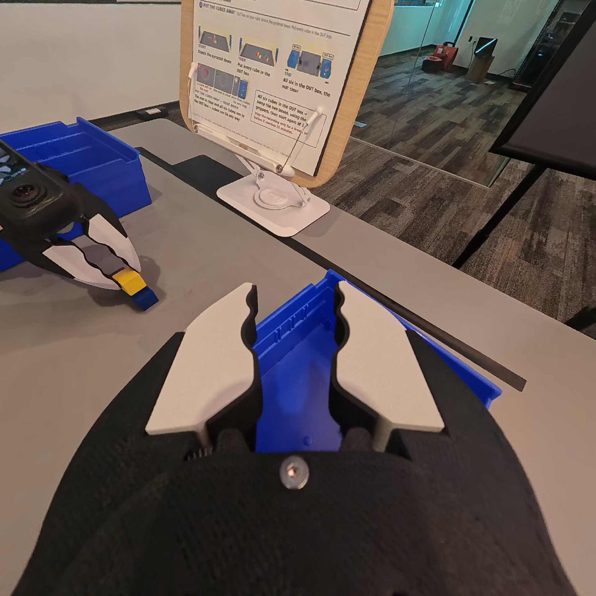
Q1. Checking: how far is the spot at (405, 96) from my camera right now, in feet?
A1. 12.4 ft

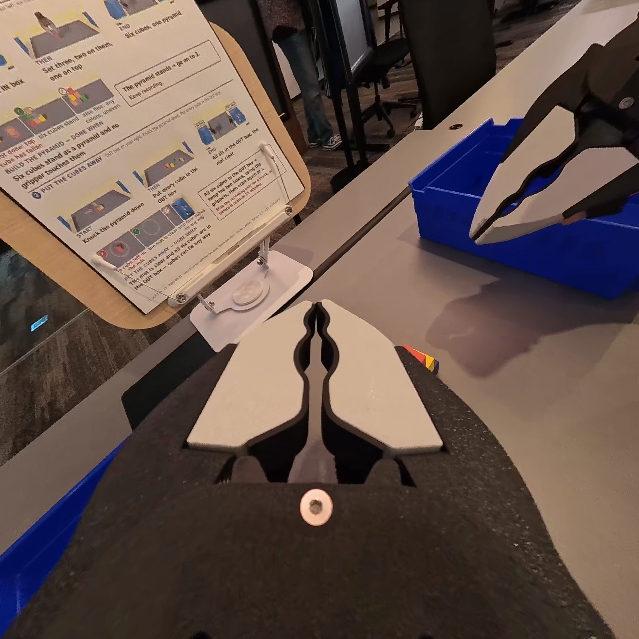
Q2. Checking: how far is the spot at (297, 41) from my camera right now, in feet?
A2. 6.9 ft

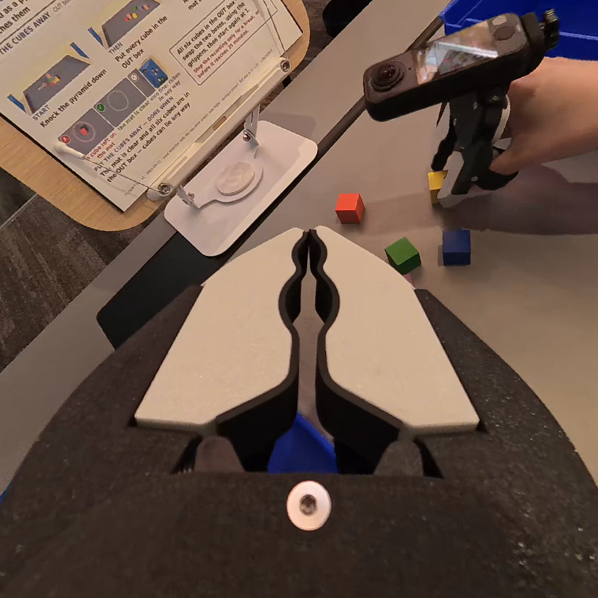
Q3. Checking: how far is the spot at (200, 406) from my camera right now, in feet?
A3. 0.2 ft

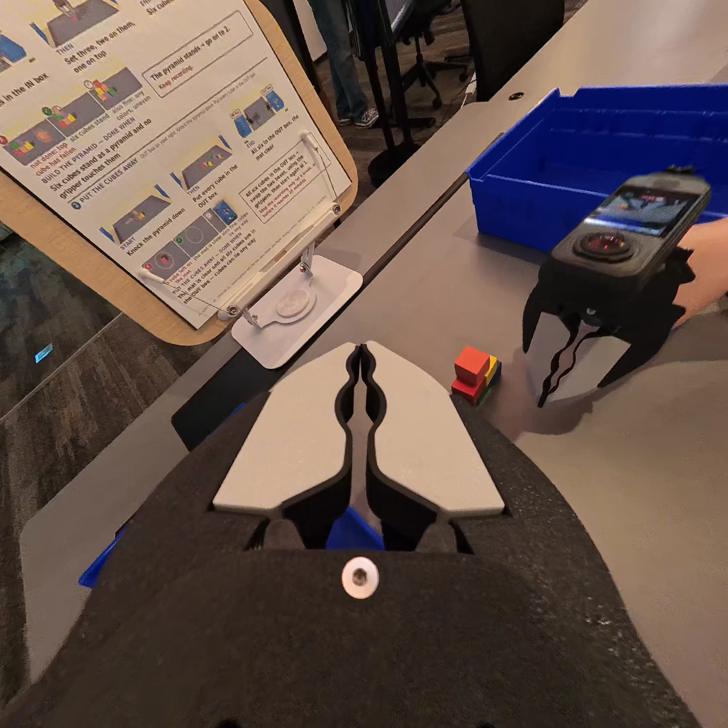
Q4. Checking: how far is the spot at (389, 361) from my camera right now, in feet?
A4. 0.4 ft

